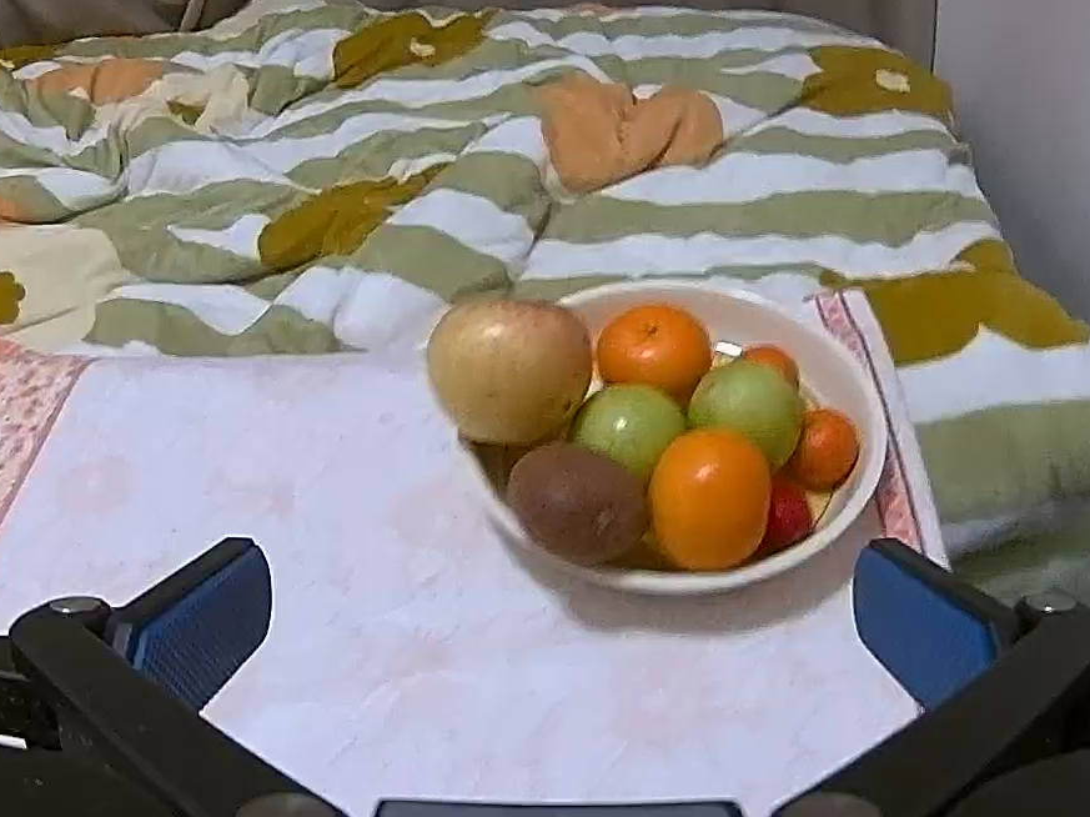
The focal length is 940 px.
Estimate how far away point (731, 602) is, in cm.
38.6
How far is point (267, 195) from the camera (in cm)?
99.6
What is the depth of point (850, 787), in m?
0.061
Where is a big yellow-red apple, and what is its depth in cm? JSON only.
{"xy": [507, 369], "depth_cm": 38.6}
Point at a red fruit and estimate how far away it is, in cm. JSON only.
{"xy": [788, 517], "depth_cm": 38.9}
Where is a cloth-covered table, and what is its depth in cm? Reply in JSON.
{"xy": [342, 545], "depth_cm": 42.3}
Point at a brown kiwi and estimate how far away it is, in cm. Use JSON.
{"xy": [578, 504], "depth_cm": 35.5}
